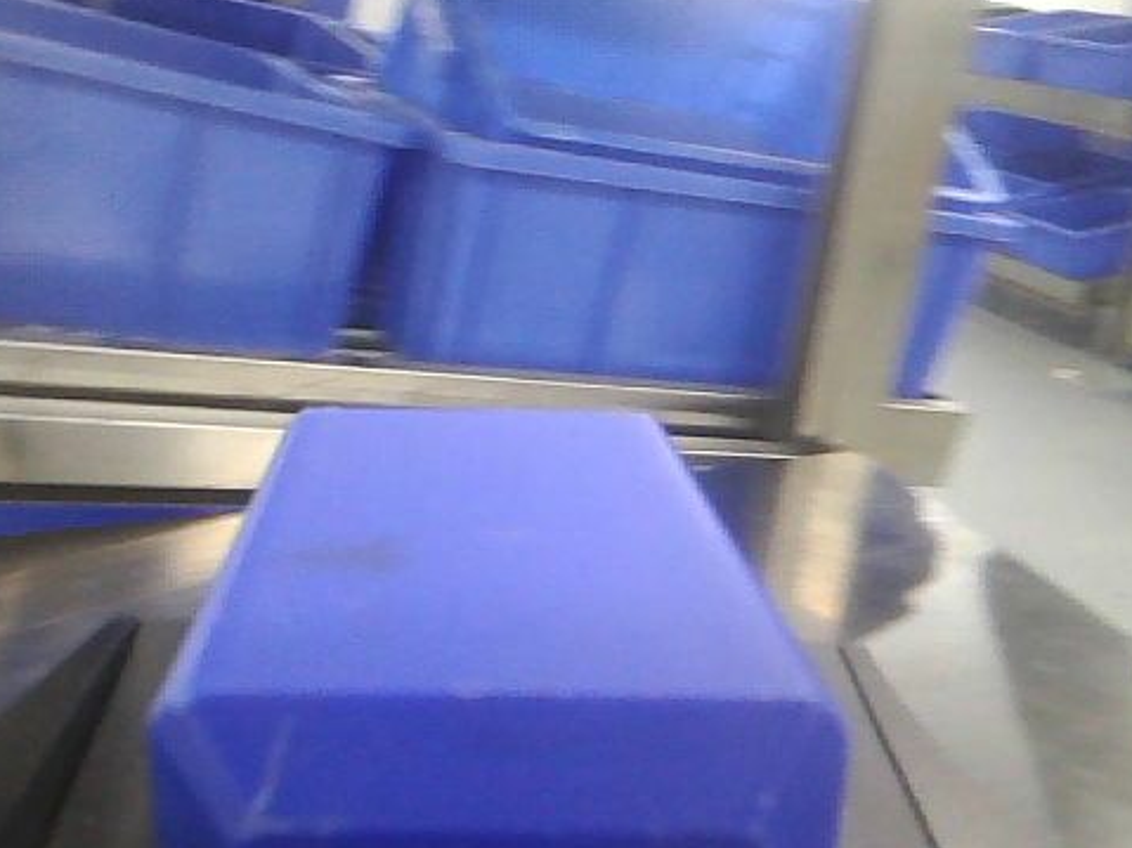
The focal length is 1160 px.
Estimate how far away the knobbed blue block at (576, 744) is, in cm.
7.2
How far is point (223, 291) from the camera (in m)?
0.763
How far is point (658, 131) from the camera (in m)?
1.077
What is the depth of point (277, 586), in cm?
8.6
